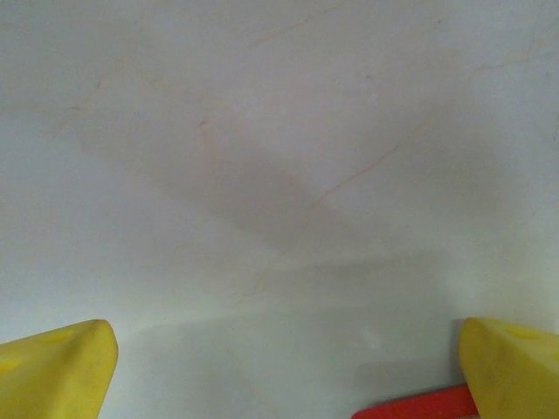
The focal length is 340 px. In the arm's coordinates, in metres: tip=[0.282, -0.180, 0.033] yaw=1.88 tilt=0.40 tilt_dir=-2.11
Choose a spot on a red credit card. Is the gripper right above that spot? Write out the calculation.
Red credit card: pixel (449, 403)
Going straight down, the gripper lands at: (300, 309)
Gap right in the image ≈ 0.045 m
Gap up in the image ≈ -0.022 m
Image right, in the arm's axes = (cos(yaw), sin(yaw)) = (cos(1.88), sin(1.88)) = (-0.304, 0.953)
Image up, in the arm's axes = (-sin(yaw), cos(yaw)) = (-0.953, -0.304)
Move = gap right × image right + gap up × image up = 0.045 × (-0.304, 0.953) + (-0.022) × (-0.953, -0.304) = (0.007, 0.050) m
Target = tip + move = (0.282, -0.180) + (0.007, 0.050) = (0.289, -0.130) m
Length of the move = √(0.007² + 0.050²) = 0.050 m
Lined up (within 0.02 m)? 0.050 ≥ 0.02, so no
